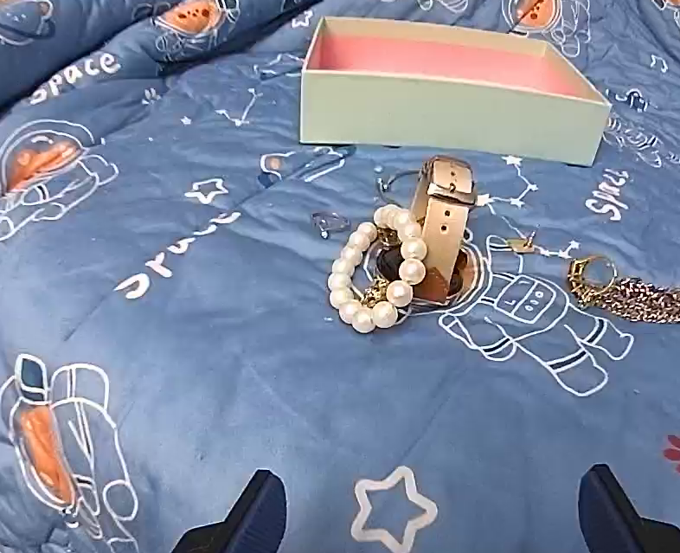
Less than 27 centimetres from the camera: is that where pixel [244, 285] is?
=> Yes
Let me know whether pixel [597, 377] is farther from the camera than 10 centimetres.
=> Yes
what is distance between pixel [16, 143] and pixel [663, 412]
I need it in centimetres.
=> I get 37.0 centimetres.
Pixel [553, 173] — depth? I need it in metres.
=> Approximately 0.314 metres.
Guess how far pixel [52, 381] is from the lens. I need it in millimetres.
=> About 188 millimetres.
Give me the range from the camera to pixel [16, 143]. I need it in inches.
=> 11.0 inches or so.
